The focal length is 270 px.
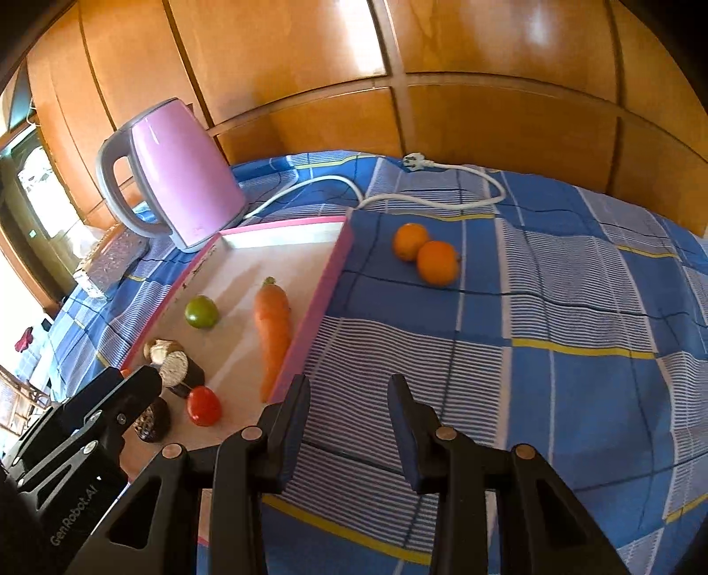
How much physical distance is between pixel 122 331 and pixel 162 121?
0.307 metres

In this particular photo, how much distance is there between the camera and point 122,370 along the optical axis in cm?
20.1

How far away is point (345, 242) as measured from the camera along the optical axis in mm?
261

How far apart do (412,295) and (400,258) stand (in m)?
0.045

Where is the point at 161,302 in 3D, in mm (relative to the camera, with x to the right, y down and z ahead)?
(-207, -6, 251)

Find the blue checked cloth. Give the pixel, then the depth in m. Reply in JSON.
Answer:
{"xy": [552, 354], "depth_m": 0.160}

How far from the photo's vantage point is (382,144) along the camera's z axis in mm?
394

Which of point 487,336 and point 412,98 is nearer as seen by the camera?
point 487,336

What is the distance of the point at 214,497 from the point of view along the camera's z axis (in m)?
0.049

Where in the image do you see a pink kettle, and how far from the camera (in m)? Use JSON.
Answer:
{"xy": [177, 177], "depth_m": 0.292}

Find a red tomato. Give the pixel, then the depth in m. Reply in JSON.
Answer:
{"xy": [204, 406], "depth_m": 0.166}

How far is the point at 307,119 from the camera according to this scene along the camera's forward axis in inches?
15.26

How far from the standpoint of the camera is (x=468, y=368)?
0.173 metres

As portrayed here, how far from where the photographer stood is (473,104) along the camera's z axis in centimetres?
28.9

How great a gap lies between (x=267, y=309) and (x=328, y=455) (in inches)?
4.62

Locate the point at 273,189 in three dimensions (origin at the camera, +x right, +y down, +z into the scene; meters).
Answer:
(-0.137, -0.218, 0.453)

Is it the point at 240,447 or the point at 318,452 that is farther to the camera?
the point at 318,452

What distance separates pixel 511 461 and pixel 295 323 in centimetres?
19.1

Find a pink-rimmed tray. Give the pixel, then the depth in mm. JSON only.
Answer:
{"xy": [336, 261], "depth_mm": 242}

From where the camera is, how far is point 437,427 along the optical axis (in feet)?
0.269

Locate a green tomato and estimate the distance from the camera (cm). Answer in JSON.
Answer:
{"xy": [202, 312], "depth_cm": 23.2}

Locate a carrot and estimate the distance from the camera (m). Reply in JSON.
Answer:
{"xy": [275, 323], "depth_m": 0.199}

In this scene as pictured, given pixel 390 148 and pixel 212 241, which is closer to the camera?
pixel 212 241
